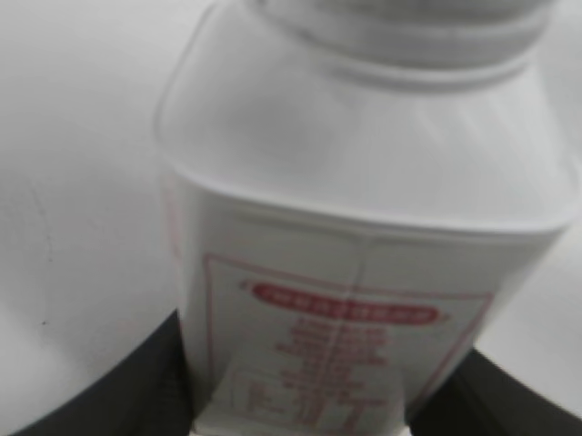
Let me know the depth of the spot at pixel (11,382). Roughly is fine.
11 centimeters.
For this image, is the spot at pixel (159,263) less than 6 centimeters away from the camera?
Nope.
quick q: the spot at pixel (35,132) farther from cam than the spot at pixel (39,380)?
Yep.
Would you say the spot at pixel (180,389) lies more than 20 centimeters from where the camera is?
Nope.
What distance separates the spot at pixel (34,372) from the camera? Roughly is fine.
11 centimeters.
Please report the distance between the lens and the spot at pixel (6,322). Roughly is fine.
12 centimeters.
